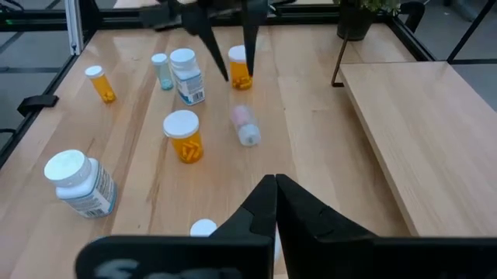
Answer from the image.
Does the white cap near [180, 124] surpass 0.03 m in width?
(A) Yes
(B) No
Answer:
A
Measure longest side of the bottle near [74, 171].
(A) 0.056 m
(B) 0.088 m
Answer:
B
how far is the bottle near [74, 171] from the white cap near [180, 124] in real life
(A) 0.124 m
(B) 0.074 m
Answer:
A
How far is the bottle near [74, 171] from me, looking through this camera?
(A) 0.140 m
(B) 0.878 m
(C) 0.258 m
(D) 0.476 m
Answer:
C
